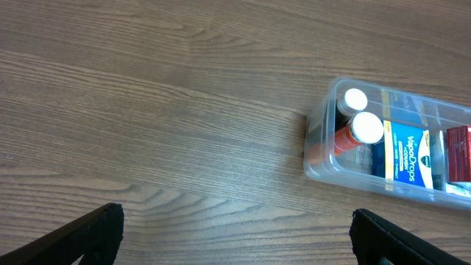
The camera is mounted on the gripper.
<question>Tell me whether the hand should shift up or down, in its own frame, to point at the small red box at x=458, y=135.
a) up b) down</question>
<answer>b</answer>
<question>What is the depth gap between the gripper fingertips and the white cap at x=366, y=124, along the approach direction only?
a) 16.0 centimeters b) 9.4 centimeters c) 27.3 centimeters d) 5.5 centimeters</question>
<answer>a</answer>
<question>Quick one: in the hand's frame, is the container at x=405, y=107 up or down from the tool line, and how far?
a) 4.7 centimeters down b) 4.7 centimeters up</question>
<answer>a</answer>
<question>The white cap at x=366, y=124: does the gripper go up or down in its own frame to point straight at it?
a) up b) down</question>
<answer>b</answer>
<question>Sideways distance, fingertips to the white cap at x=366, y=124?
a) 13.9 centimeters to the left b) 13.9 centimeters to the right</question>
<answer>b</answer>
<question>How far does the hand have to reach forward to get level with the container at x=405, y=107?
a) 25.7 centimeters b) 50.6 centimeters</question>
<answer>a</answer>
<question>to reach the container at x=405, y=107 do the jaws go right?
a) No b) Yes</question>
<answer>b</answer>
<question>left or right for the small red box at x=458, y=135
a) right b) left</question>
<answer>a</answer>
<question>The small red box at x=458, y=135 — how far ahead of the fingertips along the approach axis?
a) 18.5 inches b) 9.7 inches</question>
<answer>b</answer>
